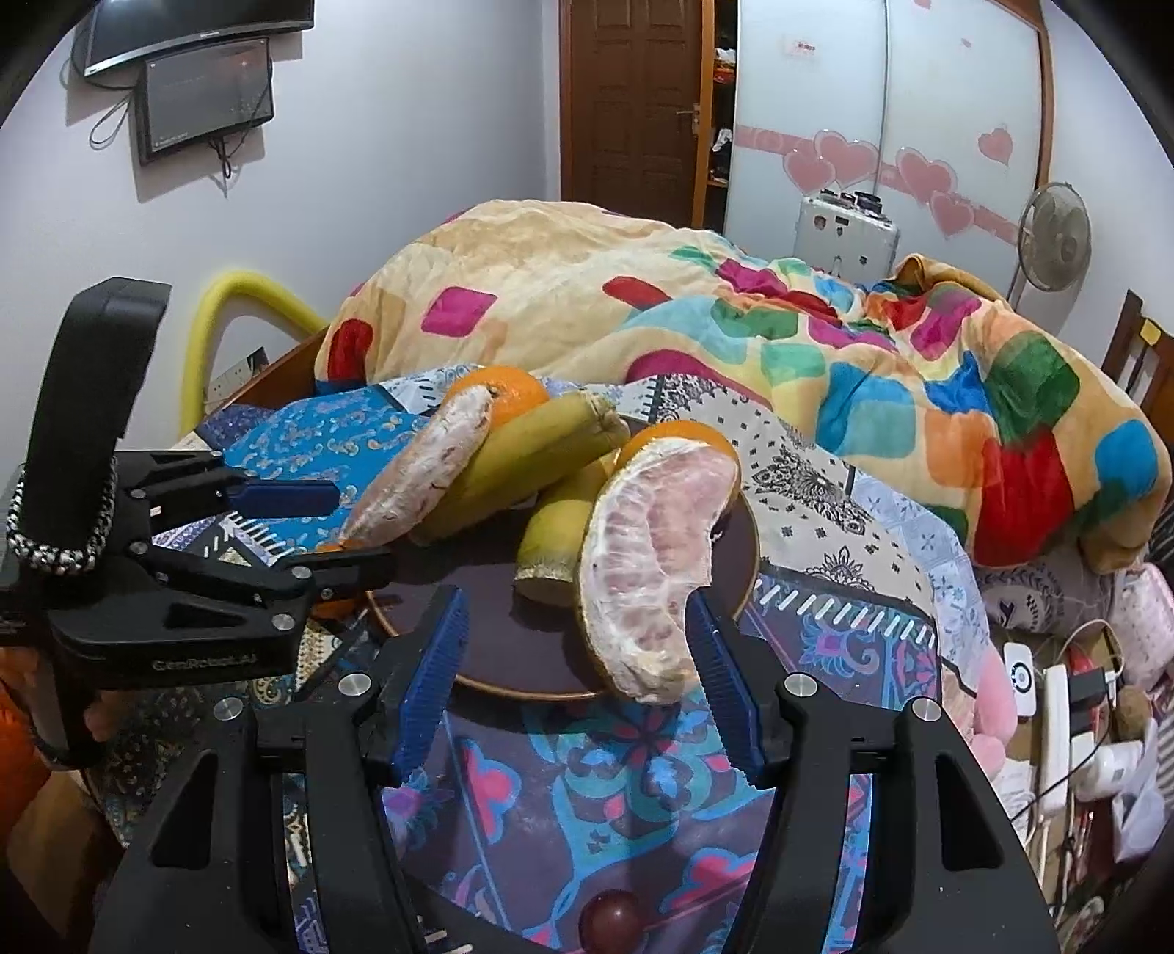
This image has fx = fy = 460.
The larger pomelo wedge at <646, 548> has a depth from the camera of 6.3 inches.
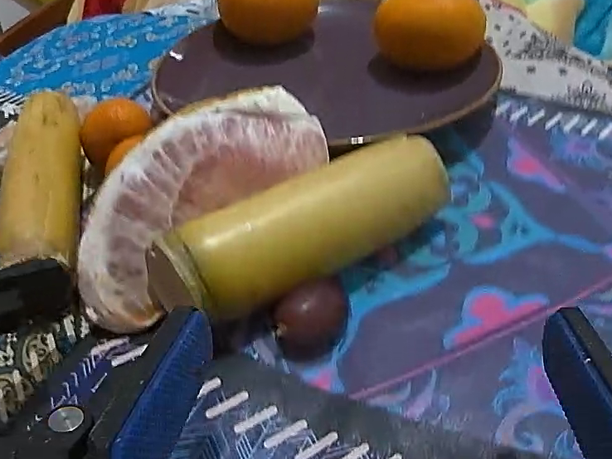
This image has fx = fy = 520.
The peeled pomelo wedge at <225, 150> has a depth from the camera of 7.2 inches.
